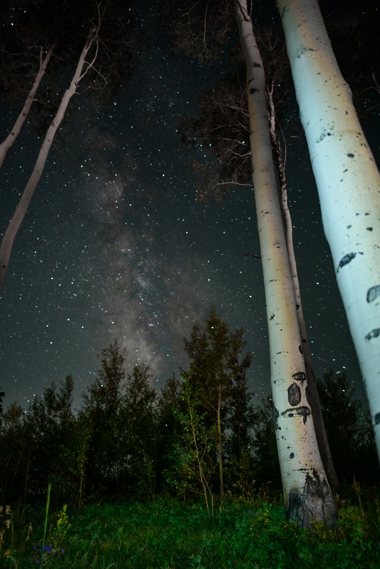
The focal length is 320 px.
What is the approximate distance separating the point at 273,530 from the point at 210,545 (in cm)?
82

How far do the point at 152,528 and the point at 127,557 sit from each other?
75.5 inches

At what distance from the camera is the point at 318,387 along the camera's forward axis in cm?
2237

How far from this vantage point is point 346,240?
5.63 feet

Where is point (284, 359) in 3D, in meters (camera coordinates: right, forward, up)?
(1.14, 3.83, -0.91)

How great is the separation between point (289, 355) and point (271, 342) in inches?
11.3

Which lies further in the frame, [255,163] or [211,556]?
[255,163]

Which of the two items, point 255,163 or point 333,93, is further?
point 255,163

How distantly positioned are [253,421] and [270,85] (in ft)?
63.8

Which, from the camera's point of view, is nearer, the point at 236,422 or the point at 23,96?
the point at 23,96

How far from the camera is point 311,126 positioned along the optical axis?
2.20 m

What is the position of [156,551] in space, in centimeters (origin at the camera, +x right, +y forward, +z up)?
(-37, 345, -290)

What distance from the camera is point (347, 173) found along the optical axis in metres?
1.88

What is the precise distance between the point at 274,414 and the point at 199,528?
2455 millimetres

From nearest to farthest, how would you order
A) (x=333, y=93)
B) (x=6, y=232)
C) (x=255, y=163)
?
1. (x=333, y=93)
2. (x=255, y=163)
3. (x=6, y=232)

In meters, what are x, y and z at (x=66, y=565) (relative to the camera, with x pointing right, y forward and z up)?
(-1.15, 2.96, -2.62)

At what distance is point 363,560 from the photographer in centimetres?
216

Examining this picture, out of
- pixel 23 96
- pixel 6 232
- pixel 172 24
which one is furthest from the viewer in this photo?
pixel 23 96

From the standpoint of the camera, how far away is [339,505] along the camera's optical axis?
187 inches

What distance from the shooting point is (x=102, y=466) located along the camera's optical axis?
68.7 ft

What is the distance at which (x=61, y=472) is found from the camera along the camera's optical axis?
12905 millimetres

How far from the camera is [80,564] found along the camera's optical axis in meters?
3.05

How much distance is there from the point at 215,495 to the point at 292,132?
1445 centimetres
